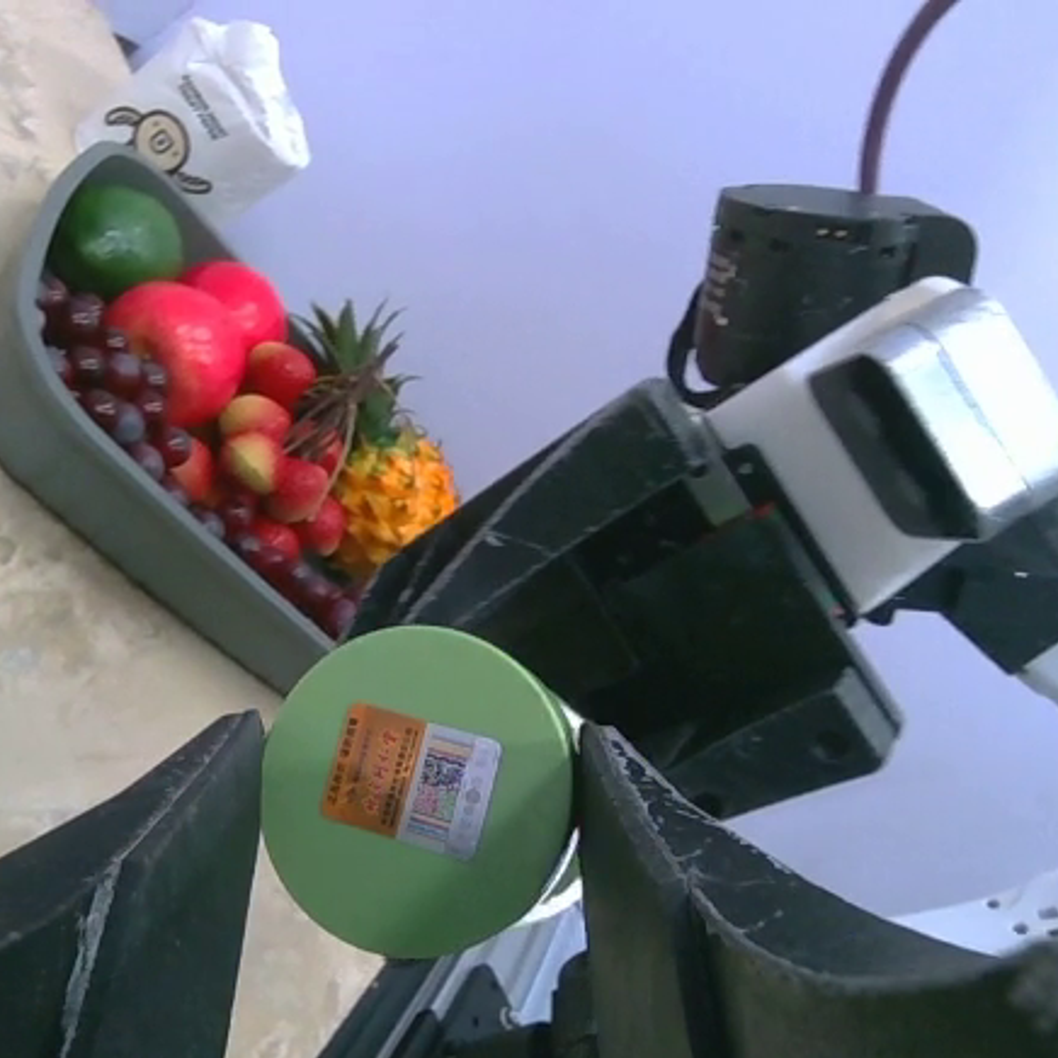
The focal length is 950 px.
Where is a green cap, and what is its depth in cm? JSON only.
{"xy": [418, 753], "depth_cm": 14.3}
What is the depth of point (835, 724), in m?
0.204
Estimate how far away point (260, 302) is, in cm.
57.4
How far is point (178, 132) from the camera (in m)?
0.592
